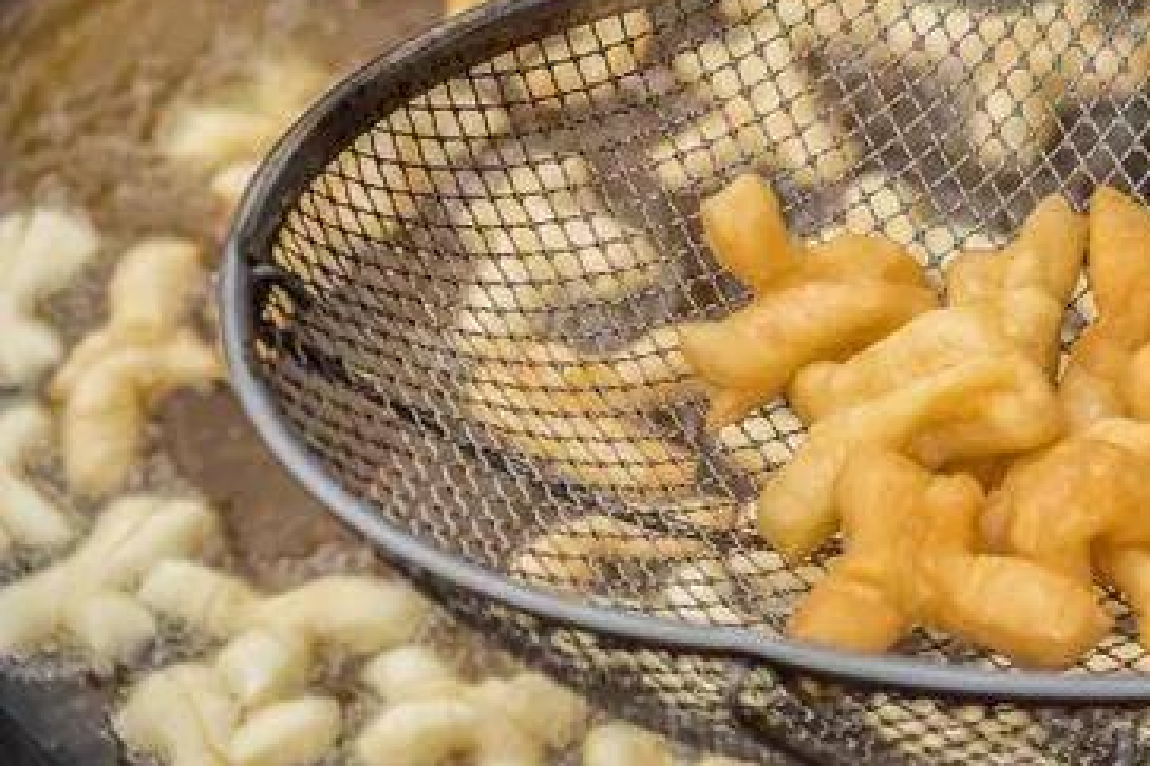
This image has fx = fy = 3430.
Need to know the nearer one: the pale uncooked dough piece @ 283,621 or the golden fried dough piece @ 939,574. the golden fried dough piece
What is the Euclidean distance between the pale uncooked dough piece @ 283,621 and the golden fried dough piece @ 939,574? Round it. 16 centimetres
